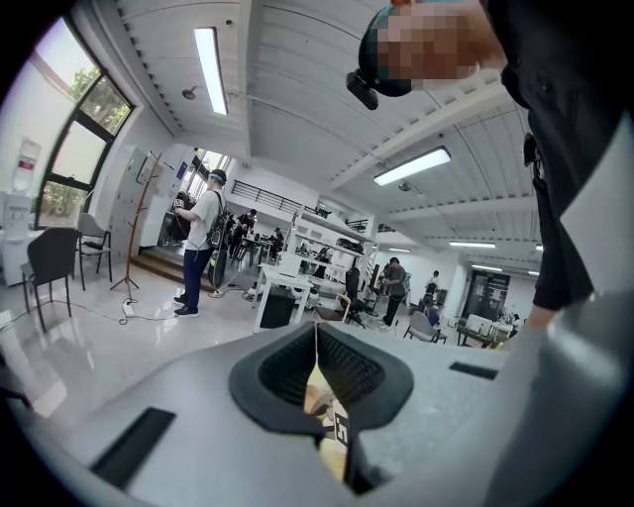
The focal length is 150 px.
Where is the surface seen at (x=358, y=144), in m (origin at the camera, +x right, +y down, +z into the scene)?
(0.648, -1.599, 1.921)

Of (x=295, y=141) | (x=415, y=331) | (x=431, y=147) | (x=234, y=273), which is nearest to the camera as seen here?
(x=431, y=147)

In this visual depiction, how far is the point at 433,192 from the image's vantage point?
93.57 inches

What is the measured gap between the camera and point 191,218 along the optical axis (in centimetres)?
130.0

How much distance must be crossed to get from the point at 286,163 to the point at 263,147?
0.651 m

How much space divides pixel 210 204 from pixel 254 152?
7.238 ft

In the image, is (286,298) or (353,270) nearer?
(286,298)

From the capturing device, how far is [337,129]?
1801 millimetres

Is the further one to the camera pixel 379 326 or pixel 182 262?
pixel 379 326

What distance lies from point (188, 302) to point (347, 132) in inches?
122.93

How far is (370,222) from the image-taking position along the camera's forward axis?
13.191 ft

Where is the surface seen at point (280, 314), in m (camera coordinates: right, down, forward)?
(-0.466, 0.877, 1.929)

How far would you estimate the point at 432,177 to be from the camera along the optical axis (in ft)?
6.624

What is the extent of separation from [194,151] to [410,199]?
576.1 centimetres

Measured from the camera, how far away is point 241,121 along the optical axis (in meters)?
1.913

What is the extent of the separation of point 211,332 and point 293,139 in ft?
10.162

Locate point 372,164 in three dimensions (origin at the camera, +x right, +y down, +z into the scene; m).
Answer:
(0.927, -1.370, 2.111)

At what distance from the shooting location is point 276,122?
6.171 ft

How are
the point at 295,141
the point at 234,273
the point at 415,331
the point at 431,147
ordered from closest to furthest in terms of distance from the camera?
the point at 431,147, the point at 415,331, the point at 295,141, the point at 234,273

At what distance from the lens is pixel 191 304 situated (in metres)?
1.476

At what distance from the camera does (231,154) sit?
2.623 metres

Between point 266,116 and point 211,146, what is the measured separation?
1.613 metres

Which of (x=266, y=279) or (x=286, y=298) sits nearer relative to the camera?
(x=266, y=279)
